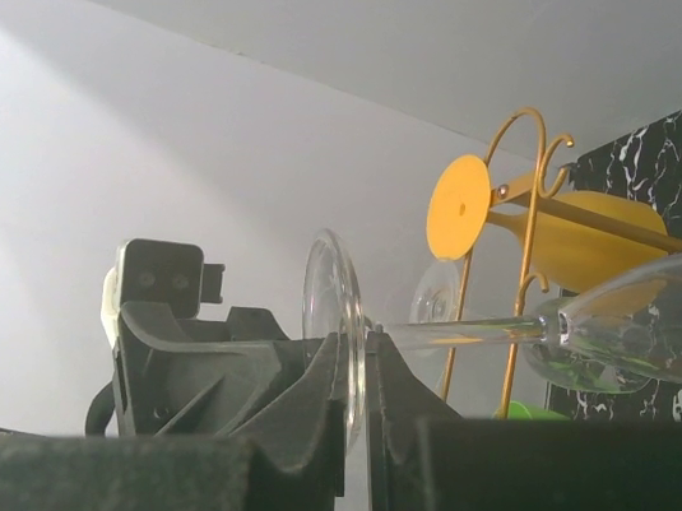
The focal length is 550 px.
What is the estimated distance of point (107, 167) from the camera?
0.681m

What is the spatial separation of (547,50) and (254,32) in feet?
1.158

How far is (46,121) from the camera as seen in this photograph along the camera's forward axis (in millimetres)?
669

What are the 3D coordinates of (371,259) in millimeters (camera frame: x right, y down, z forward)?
(43, 6, 760)

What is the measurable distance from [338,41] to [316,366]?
63.4cm

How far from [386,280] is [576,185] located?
0.320 m

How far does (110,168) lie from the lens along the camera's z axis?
0.681m

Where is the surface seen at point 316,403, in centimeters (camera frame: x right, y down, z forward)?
(-0.4, 2.5, 9.2)

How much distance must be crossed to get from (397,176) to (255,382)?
2.100ft

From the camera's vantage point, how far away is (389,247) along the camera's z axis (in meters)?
0.770

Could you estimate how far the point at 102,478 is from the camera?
3.2cm

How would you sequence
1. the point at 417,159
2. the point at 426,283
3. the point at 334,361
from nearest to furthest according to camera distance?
the point at 334,361, the point at 426,283, the point at 417,159

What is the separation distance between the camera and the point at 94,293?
2.155 ft

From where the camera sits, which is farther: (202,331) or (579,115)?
(579,115)

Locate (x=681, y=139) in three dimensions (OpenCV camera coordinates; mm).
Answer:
(402, -137, 634)

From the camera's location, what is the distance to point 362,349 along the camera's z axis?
12.5 cm

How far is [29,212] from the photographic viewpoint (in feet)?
2.132

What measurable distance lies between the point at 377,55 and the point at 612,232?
17.09 inches

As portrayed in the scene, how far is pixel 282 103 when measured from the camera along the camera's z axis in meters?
0.756

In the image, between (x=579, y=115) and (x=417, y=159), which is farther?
(x=417, y=159)

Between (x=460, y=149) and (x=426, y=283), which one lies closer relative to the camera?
(x=426, y=283)

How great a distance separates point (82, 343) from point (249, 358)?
53.7 cm

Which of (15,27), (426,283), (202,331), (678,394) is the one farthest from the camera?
(15,27)
